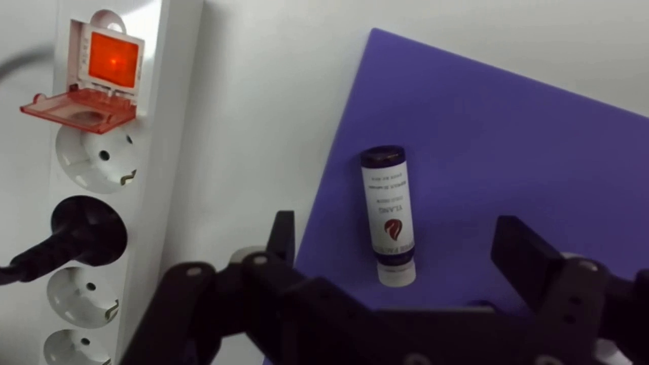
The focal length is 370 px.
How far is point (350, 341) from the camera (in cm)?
7.6
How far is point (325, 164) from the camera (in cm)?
21.5
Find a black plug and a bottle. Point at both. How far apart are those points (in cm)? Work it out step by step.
Black plug: at (88, 230), depth ≈ 18.2 cm
Bottle: at (390, 208), depth ≈ 19.6 cm
Gap in the image plane ≈ 15.0 cm
Depth gap = 19.6 − 18.2 = 1.4 cm
Straight-line distance = √(gap in the image plane² + depth gap²) = √(15.0² + 1.4²) = 15.1 cm
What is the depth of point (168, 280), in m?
0.104
